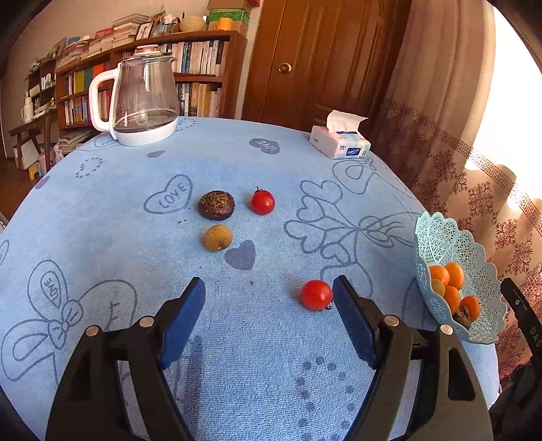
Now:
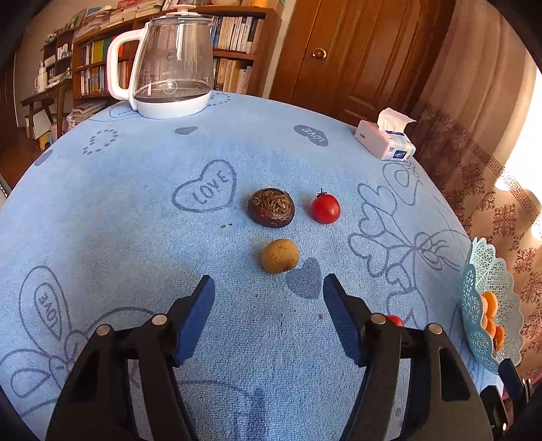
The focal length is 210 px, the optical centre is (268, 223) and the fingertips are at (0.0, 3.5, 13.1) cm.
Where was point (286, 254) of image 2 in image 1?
[219, 234]
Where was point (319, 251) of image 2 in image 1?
[255, 235]
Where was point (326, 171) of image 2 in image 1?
[271, 173]
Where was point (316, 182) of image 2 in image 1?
[260, 183]
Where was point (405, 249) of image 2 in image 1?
[345, 230]
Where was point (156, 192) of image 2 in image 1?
[132, 202]
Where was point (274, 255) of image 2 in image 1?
[210, 236]
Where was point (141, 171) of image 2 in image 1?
[121, 188]
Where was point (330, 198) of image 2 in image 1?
[265, 193]
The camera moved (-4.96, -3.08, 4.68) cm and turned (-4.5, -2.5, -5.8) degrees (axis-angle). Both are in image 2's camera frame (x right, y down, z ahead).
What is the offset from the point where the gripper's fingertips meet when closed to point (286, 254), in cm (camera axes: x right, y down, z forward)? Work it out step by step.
Match in image 1: (219, 234)
Lens distortion: small
Without the rotation = (219, 234) rotated by (4.5, 2.5, 5.8) degrees = (229, 213)
Parallax in x = 229 - 286 = -57 px
Pixels from centre = 229 - 268 = -39 px
Depth = (focal length * move right - pixels from centre * move ahead) / parallax = (210 * (-4.96) - (-39) * 4.68) / (-57) = (-1041.6 - (-182.52)) / (-57) = -859.08 / (-57) = 15.1 cm
Right of the camera = (x - centre x) * depth / focal length = (286 - 268) * 15.1 / 210 = 1.3 cm
Down from the camera = (y - centre y) * depth / focal length = (254 - 223) * 15.1 / 210 = 2.2 cm
From the fingertips = (right, down, depth) - fingertips = (1.3, 2.2, 15.1) - (0.0, 3.5, 13.1) = (1.3, -1.3, 2.0) cm
Is that point where the fingertips would close? no
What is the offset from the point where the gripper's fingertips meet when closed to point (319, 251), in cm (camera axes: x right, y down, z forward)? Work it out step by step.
Match in image 1: (255, 235)
Lens distortion: small
Without the rotation = (255, 235) rotated by (4.5, 2.5, 5.8) degrees = (264, 218)
Parallax in x = 264 - 319 = -55 px
Pixels from centre = 264 - 268 = -4 px
Depth = (focal length * move right - pixels from centre * move ahead) / parallax = (210 * (-4.96) - (-4) * 4.68) / (-55) = (-1041.6 - (-18.72)) / (-55) = -1022.88 / (-55) = 18.6 cm
Right of the camera: about 4.7 cm
Down from the camera: about 2.6 cm
From the fingertips = (right, down, depth) - fingertips = (4.7, 2.6, 18.6) - (0.0, 3.5, 13.1) = (4.7, -0.9, 5.5) cm
Is that point where the fingertips would close? no
